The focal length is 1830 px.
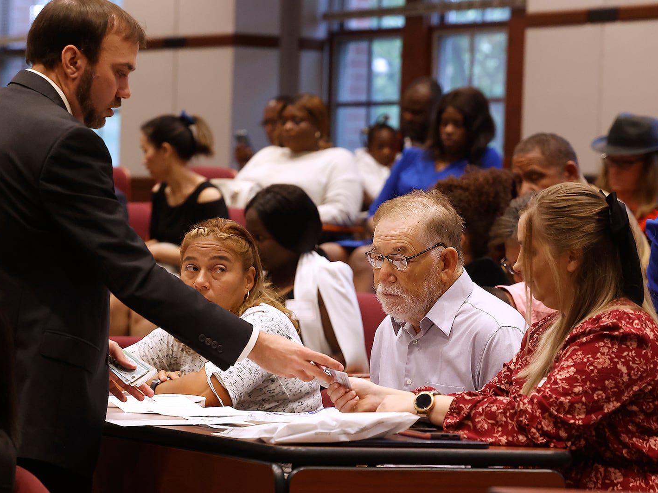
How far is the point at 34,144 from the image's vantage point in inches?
150

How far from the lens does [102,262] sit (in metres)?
3.82

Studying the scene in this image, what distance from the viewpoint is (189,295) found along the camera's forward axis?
398 cm

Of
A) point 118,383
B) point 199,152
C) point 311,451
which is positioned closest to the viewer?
point 311,451

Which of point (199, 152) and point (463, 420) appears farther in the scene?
point (199, 152)

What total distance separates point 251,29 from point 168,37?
3.52 ft

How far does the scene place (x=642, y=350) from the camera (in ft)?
11.8

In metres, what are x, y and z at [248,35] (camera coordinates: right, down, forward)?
(-0.76, -1.98, 17.16)

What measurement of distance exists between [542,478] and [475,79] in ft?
40.6

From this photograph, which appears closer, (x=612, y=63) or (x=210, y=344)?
(x=210, y=344)

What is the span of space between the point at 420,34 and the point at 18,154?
1255 cm

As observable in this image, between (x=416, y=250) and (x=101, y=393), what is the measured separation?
111cm

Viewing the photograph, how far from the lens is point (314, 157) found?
10.9 m

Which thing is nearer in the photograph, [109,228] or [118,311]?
[109,228]

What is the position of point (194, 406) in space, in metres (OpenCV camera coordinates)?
(-0.34, 0.41, 4.63)

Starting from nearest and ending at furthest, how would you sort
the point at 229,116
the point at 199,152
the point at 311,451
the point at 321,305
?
1. the point at 311,451
2. the point at 321,305
3. the point at 199,152
4. the point at 229,116

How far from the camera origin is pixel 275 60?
1742 cm

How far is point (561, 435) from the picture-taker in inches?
142

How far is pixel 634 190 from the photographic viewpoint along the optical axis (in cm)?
868

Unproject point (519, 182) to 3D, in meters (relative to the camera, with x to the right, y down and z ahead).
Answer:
(0.85, -0.29, 8.22)

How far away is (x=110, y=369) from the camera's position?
14.3ft

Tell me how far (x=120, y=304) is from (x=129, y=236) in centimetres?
502

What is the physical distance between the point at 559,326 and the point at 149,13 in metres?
14.5
